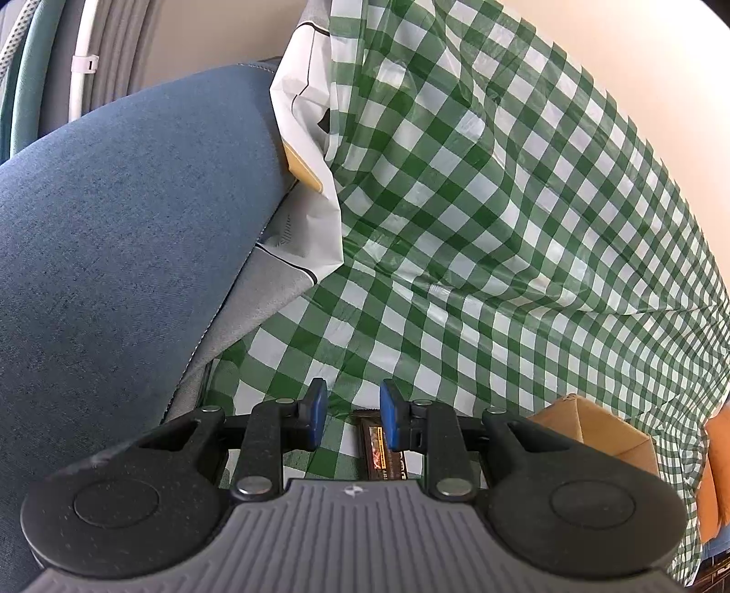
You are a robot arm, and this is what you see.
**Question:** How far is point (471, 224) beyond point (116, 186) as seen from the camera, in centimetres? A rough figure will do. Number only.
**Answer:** 30

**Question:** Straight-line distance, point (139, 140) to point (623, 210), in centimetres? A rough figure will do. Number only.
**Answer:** 65

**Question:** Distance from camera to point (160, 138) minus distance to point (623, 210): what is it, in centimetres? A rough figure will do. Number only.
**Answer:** -25

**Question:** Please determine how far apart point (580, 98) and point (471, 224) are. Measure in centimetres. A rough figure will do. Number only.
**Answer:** 28

